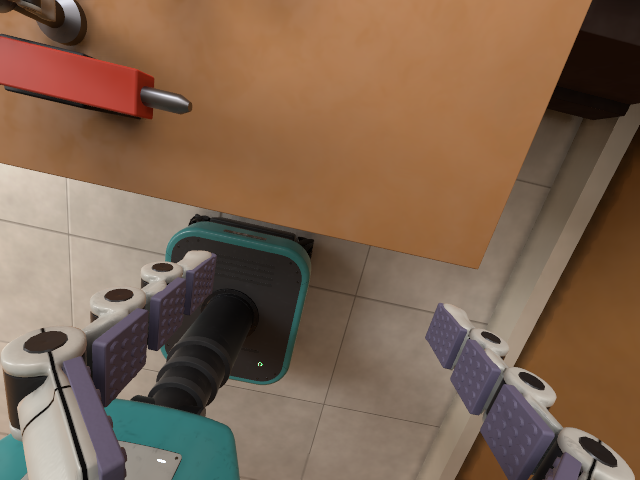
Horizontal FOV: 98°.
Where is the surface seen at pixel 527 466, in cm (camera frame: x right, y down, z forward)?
(6.0, 6.6, 8.1)

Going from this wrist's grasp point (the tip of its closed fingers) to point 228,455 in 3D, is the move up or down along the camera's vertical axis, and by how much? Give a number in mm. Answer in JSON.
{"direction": "down", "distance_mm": 319}

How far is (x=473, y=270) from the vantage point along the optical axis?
113.4 cm

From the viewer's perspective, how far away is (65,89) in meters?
0.23

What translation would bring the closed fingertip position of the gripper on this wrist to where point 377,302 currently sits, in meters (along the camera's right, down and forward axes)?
(0.242, 0.236, 1.039)

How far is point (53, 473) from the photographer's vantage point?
0.05 meters

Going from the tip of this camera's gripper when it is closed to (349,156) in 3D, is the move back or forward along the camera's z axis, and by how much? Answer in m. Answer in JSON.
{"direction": "forward", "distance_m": 0.182}

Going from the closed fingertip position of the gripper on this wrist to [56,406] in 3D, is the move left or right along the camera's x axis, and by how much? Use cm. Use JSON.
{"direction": "left", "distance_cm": 5.7}

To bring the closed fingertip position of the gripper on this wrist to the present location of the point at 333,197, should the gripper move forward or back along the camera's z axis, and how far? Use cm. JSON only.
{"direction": "forward", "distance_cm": 19.6}

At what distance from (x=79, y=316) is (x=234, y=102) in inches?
56.38

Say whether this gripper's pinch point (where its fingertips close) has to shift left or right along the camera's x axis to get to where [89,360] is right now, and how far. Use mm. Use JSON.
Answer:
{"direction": "left", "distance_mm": 68}

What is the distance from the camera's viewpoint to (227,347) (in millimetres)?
723

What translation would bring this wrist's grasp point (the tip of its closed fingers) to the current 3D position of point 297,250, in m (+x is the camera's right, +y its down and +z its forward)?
(-0.076, 0.004, 0.760)

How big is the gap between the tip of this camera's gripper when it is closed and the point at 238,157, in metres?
0.25

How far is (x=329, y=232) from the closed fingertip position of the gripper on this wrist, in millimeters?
213

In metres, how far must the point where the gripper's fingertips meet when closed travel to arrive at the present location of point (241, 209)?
0.24

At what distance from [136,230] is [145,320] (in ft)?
4.05

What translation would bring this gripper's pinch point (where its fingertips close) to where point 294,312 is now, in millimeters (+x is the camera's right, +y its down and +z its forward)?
(-88, 214, 791)

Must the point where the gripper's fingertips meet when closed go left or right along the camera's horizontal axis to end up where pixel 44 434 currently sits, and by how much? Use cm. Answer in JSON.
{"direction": "left", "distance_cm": 5.7}

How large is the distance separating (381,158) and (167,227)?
3.406 feet
